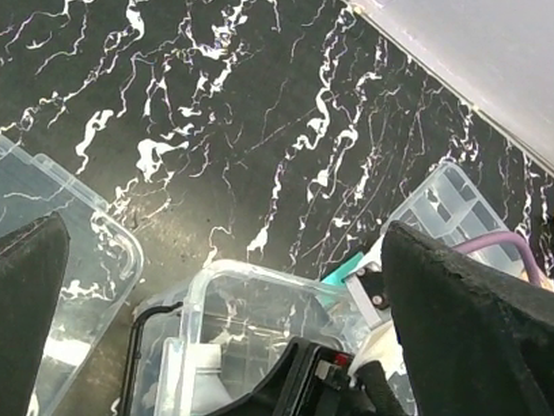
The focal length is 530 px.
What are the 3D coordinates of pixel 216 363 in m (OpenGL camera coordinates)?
(-0.048, -0.121, -0.423)

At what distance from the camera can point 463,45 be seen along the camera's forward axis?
71.0 centimetres

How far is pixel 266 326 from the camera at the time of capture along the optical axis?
470 millimetres

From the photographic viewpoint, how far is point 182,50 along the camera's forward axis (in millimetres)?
507

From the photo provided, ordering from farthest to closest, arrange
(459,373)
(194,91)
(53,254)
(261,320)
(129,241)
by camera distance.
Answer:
(194,91) > (261,320) > (129,241) > (53,254) > (459,373)

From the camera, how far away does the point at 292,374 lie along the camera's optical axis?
0.981 feet

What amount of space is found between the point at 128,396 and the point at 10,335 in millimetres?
296

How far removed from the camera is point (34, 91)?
1.355 feet

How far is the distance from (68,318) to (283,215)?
8.62 inches

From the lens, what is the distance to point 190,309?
1.000ft

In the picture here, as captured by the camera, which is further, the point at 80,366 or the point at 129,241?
the point at 129,241

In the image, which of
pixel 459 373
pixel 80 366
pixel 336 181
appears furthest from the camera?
pixel 336 181

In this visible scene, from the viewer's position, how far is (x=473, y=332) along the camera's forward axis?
0.099 metres

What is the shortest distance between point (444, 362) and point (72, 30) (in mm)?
441

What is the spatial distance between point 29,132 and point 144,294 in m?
0.158

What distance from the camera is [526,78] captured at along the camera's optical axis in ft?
2.375

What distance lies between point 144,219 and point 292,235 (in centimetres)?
14.8

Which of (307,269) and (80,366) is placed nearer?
(80,366)

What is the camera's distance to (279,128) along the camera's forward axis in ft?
1.785

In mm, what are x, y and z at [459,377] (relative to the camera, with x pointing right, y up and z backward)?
(34, -32, -106)

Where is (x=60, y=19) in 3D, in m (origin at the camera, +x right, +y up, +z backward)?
(-0.192, 0.166, -0.444)

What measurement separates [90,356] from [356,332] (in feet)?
0.793

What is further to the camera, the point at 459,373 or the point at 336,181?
the point at 336,181
